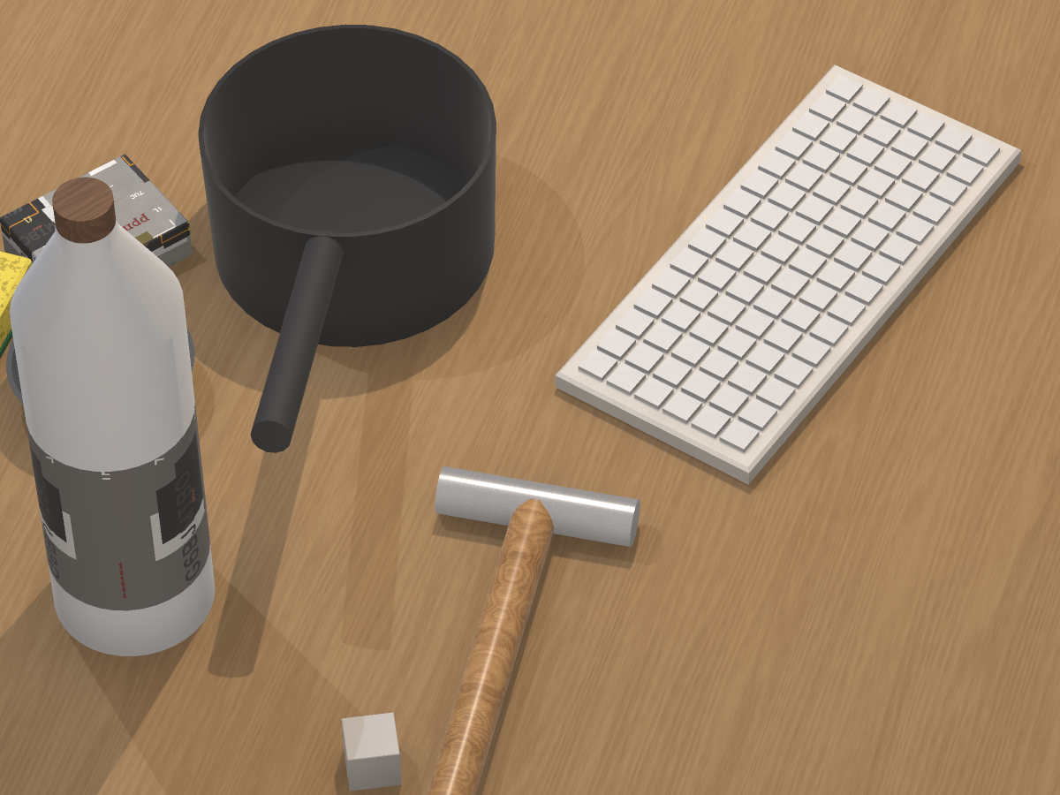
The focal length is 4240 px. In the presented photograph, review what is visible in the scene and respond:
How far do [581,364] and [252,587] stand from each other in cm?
23.4

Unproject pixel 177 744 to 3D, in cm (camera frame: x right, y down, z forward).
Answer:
(-18.7, 18.4, 225.1)

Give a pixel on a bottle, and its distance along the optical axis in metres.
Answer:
(113, 431), 2.150 metres

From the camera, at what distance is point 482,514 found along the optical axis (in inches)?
91.87

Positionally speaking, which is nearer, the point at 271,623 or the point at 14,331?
the point at 14,331

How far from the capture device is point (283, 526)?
2349 mm

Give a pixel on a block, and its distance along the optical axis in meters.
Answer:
(371, 751), 2.212 meters

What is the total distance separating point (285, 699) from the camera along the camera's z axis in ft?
7.45

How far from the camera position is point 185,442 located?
219.4cm

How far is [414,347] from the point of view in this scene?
2.43 m

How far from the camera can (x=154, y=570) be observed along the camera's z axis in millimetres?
2240

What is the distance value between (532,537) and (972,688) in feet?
0.82

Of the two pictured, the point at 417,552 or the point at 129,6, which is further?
the point at 129,6

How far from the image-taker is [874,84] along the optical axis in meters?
2.55

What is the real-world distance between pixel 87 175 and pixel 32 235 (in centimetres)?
5.6

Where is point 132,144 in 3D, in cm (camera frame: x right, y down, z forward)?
(-23.9, -15.2, 254.4)

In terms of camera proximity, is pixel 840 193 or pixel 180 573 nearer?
pixel 180 573

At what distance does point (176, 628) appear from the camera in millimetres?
2285

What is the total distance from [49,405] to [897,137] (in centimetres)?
61.5
